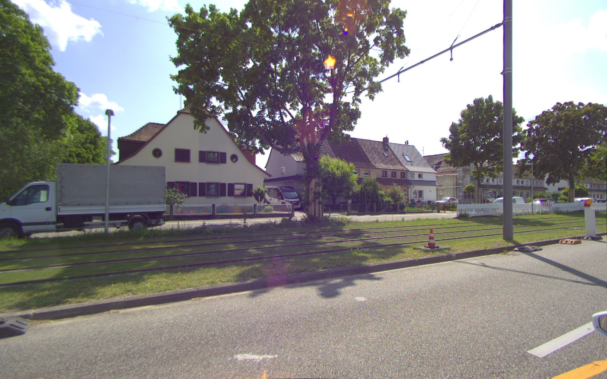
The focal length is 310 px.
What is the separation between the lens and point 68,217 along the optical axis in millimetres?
11834

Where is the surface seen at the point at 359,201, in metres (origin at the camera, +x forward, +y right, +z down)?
(29.88, 5.14, 0.87)

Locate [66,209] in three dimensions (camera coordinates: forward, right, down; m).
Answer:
(11.80, -9.08, 0.65)

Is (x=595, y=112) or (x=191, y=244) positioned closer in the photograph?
(x=191, y=244)

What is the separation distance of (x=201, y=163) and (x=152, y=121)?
22.5 feet

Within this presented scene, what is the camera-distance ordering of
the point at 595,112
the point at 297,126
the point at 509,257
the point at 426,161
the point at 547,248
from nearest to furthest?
the point at 509,257
the point at 547,248
the point at 297,126
the point at 595,112
the point at 426,161

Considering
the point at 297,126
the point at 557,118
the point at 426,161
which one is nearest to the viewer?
the point at 297,126

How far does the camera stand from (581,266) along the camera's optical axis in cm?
680

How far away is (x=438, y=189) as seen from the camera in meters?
55.9

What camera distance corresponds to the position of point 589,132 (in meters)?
33.6

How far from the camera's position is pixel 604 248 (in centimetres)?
919

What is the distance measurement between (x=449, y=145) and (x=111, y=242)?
82.9ft

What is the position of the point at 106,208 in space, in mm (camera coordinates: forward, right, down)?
(12481, -7987, 632)

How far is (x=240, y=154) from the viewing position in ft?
97.6

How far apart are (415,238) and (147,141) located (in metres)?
23.2

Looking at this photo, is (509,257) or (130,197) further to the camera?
(130,197)

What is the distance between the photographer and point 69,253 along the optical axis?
8.26 metres

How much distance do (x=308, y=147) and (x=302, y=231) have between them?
250 inches

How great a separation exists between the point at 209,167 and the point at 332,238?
66.5ft

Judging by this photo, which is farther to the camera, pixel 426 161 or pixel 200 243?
pixel 426 161

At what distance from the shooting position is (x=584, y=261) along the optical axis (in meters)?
7.17

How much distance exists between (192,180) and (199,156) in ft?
7.31

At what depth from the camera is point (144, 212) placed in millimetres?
13159
